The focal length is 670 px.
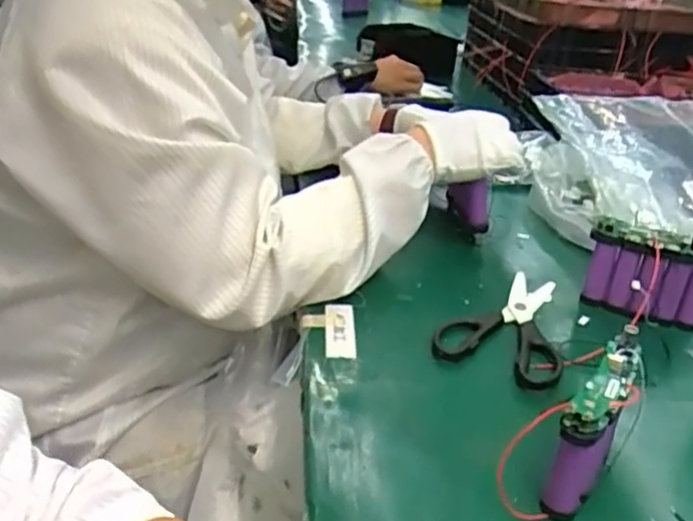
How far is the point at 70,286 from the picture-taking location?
0.675 meters

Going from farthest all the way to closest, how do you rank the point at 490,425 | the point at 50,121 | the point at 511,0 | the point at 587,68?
1. the point at 511,0
2. the point at 587,68
3. the point at 50,121
4. the point at 490,425

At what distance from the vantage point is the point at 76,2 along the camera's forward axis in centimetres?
55.5

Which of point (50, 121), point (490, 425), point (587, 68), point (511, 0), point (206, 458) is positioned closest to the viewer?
point (490, 425)

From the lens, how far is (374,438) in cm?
48.2

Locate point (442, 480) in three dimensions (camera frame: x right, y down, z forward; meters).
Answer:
(0.065, 0.148, 0.451)

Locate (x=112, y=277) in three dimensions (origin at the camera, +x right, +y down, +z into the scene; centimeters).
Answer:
(-23.2, 1.6, 66.4)

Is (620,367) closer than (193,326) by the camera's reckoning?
Yes

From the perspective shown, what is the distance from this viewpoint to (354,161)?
27.80 inches

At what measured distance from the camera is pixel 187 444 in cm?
71.9

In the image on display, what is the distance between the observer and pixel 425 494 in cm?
44.3

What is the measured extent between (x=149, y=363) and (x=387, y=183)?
31.6 centimetres

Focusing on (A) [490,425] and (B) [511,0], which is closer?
(A) [490,425]

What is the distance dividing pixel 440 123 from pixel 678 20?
64.8 cm

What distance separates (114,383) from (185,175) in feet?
0.890

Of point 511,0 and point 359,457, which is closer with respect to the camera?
point 359,457

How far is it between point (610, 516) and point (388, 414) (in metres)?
0.167

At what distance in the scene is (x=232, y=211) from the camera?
1.955 ft

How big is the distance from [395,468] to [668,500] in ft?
0.628

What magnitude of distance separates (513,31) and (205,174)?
965 mm

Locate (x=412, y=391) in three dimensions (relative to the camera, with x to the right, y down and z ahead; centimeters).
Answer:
(5.3, 10.6, 54.3)

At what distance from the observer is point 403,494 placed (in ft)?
1.454

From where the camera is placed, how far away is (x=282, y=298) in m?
0.610
